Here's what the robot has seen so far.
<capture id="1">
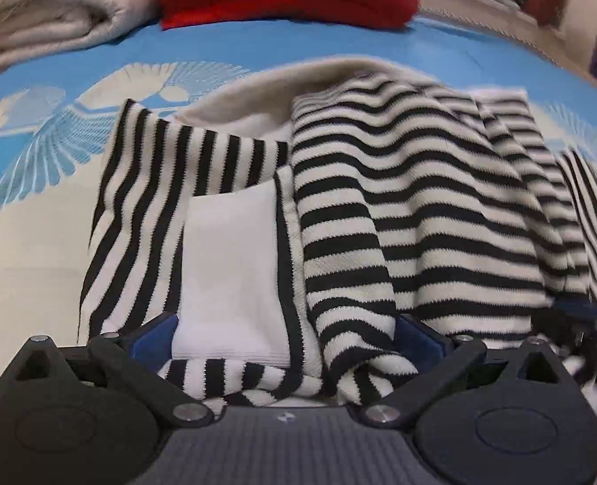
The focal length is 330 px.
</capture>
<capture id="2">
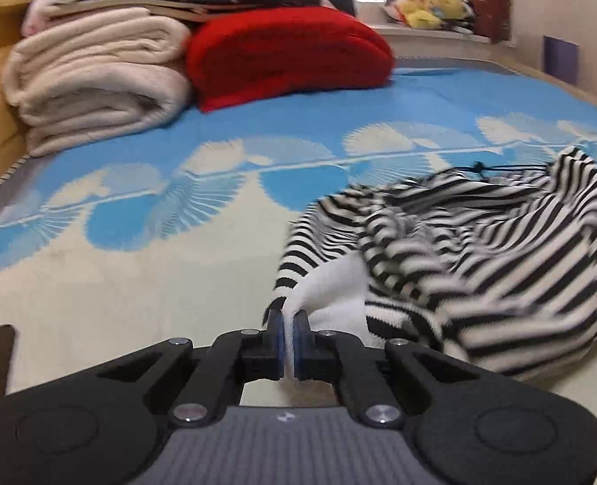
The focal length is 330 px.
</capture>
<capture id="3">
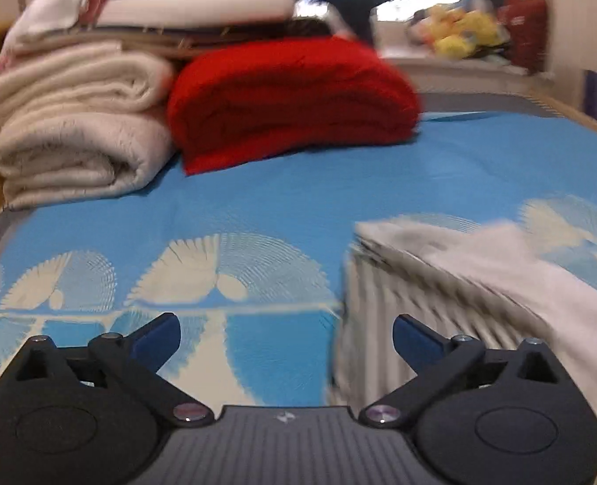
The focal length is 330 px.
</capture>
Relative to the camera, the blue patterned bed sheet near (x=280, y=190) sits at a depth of 60.2cm.
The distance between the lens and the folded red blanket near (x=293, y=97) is 62.3cm.
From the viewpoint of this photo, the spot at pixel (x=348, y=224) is 50.3cm away.
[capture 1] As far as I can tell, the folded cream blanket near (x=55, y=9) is 43.7cm from the camera.
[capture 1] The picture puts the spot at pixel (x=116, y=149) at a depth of 18.4cm.
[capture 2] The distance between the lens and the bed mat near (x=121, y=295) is 32.4cm.
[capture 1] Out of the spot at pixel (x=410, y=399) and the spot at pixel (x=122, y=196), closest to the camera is the spot at pixel (x=410, y=399).
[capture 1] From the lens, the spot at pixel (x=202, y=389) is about 11.3cm away.
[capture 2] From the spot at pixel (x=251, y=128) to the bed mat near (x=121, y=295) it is 46.7cm.
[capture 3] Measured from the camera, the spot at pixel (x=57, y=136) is 56.8cm away.
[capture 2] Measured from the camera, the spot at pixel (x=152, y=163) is 59.2cm away.
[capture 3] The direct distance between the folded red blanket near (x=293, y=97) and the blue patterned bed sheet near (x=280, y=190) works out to 20.0cm.
